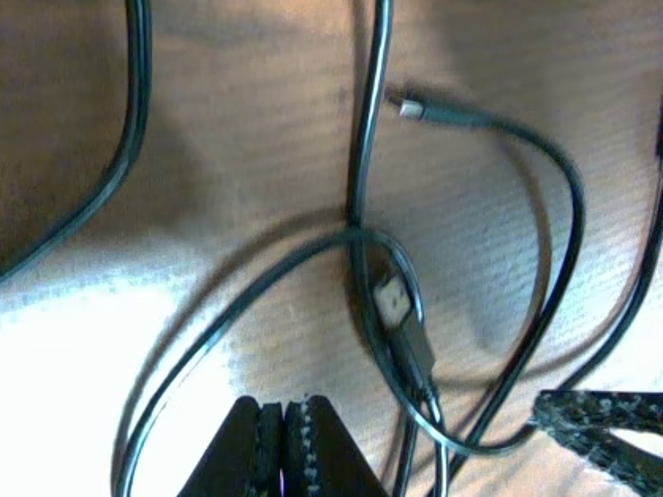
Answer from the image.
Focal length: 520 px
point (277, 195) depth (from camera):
13.6 centimeters.
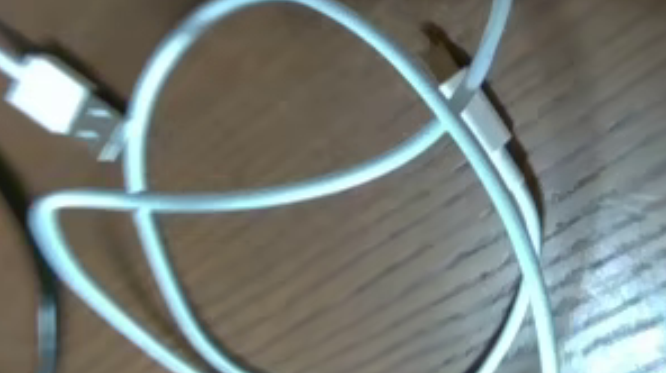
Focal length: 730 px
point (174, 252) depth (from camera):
18.4 centimeters.
